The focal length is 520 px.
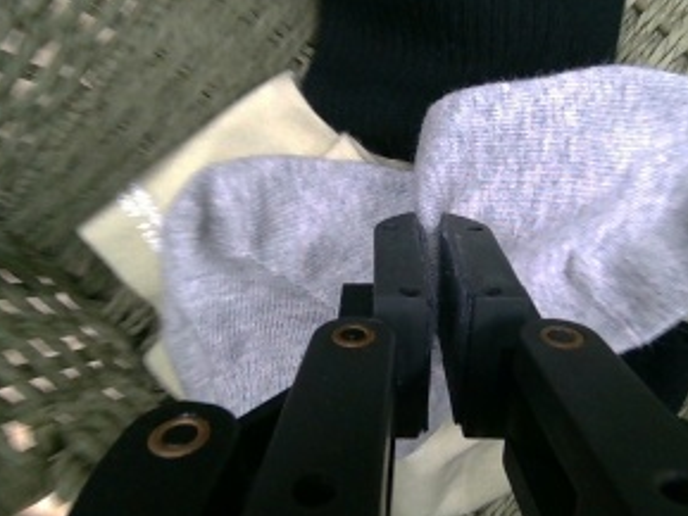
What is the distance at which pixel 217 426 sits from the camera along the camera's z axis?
0.209 ft

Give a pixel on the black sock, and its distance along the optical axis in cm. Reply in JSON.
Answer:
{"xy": [458, 32], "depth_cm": 13.2}

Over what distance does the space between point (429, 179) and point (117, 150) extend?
0.353 ft

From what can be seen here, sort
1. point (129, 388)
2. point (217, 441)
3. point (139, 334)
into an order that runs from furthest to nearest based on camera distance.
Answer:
point (139, 334) > point (129, 388) > point (217, 441)

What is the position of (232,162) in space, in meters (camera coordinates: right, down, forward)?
(-0.030, -0.026, 0.146)

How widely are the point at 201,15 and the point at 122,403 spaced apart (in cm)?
11.8

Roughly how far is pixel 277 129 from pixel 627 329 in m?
0.108

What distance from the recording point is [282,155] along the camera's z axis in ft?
0.478

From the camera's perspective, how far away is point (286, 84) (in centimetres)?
15.2

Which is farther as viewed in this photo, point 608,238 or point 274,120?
point 274,120

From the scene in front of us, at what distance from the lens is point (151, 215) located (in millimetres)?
155

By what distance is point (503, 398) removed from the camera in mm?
84

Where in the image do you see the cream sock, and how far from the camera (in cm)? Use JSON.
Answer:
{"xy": [246, 129], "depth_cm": 15.4}

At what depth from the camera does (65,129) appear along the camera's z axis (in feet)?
0.571

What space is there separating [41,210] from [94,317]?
0.134 feet

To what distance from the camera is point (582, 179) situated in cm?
12.6

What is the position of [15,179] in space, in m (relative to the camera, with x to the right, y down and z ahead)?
(-0.104, -0.025, 0.174)

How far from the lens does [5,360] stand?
0.415 feet

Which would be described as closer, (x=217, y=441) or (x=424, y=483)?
(x=217, y=441)

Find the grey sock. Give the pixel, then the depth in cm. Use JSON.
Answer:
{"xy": [603, 186], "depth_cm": 12.6}
